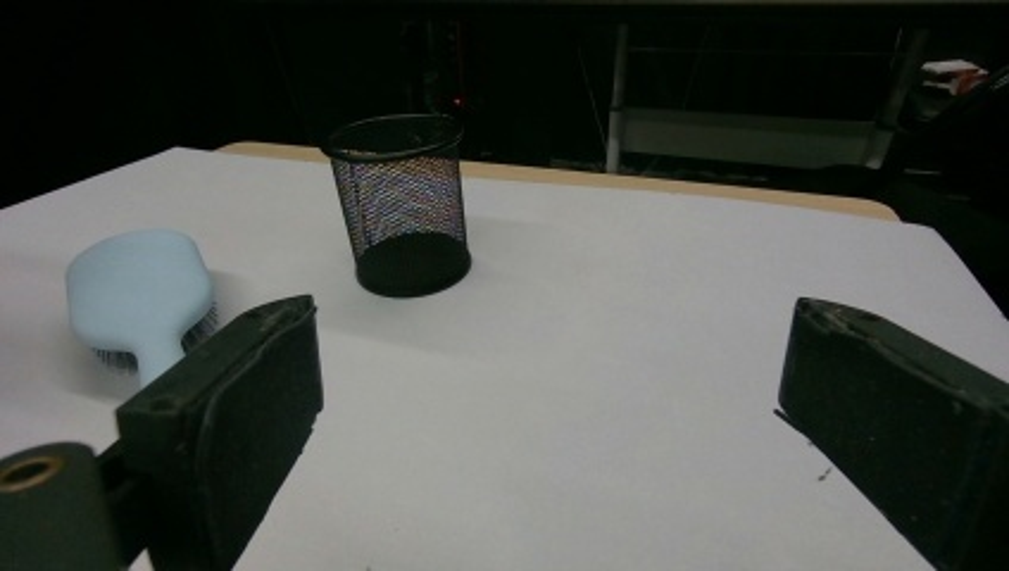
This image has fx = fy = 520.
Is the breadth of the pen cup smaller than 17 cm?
yes
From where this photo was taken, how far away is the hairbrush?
around 28.6 cm
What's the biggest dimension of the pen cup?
around 12.4 cm
